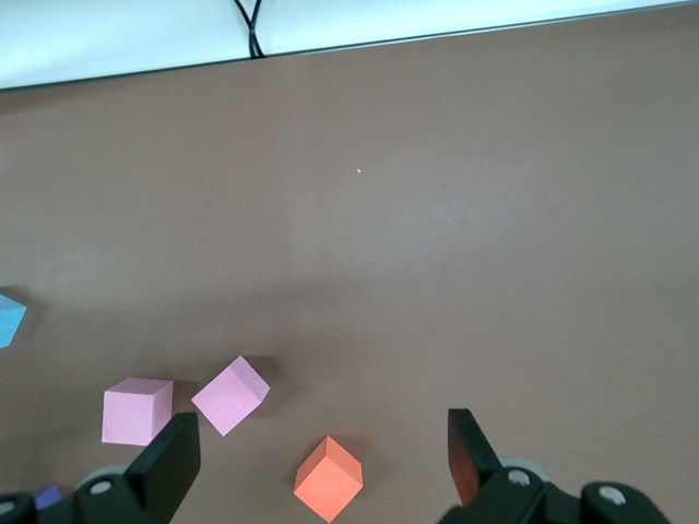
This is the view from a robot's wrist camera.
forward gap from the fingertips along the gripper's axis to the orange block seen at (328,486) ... 31 cm.
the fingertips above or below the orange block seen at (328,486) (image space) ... Above.
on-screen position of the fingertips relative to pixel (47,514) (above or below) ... Above.
